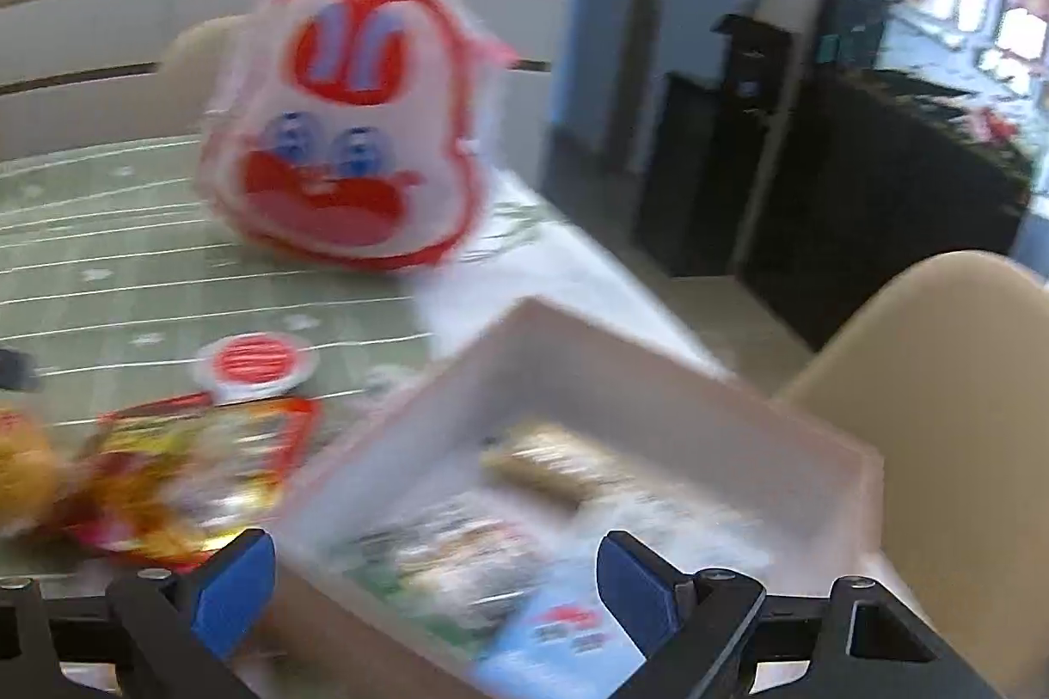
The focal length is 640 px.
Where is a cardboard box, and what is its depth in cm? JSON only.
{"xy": [648, 367], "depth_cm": 29.6}
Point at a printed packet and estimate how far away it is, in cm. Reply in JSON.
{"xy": [450, 556], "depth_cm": 26.5}
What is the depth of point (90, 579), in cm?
23.8
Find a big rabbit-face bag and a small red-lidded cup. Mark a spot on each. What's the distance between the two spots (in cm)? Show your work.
Big rabbit-face bag: pixel (346, 135), depth ≈ 38.6 cm
Small red-lidded cup: pixel (252, 363), depth ≈ 34.0 cm
Difference in the image plane ≈ 15.5 cm
Depth difference = 38.6 - 34.0 = 4.6 cm
Distance = sqrt(difference in the image plane^2 + depth difference^2) = sqrt(15.5^2 + 4.6^2) = 16.2 cm
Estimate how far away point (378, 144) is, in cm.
38.7
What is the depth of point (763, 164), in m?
2.018
